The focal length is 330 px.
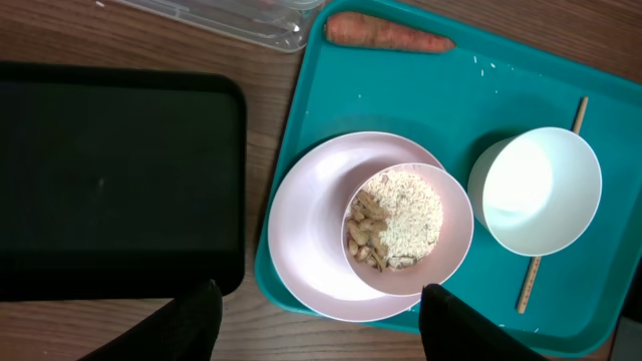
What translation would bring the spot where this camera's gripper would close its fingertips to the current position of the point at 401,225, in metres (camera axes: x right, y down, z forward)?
(0.076, 0.007, 0.211)

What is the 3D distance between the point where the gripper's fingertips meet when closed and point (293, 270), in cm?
22.3

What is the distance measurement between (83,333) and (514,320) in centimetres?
45.2

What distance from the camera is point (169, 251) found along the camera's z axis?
30.7 cm

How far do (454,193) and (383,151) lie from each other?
0.238ft

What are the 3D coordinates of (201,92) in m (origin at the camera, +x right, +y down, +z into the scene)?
(-0.107, -0.079, 0.288)

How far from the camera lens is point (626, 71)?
341 mm

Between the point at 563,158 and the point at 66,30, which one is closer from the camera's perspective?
the point at 66,30

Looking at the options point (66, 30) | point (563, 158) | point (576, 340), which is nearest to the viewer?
point (66, 30)

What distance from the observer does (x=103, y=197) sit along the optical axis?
0.292 m

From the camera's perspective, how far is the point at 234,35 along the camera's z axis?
0.935ft

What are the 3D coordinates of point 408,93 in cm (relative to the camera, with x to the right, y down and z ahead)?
(8.3, -8.4, 31.2)

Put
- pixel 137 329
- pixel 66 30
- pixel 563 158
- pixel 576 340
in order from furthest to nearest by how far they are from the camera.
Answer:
pixel 576 340
pixel 563 158
pixel 66 30
pixel 137 329

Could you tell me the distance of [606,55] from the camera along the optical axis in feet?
1.099

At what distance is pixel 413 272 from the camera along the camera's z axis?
31.0cm

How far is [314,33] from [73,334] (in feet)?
1.182

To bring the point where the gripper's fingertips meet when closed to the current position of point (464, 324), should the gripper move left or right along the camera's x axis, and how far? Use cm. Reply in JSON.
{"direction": "right", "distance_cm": 3.1}

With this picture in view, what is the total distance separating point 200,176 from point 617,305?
0.474m

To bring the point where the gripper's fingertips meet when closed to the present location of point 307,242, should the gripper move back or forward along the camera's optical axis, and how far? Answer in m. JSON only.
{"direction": "forward", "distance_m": 0.218}

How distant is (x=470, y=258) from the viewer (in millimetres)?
348

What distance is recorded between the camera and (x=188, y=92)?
28.7 centimetres

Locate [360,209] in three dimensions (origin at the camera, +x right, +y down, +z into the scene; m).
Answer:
(0.035, 0.025, 0.297)

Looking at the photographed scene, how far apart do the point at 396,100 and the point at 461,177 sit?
10.5 centimetres

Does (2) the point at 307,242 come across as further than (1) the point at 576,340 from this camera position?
No

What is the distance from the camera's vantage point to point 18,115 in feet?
0.899

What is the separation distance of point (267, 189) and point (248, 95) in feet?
0.289

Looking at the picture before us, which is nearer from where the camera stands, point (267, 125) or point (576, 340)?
point (267, 125)
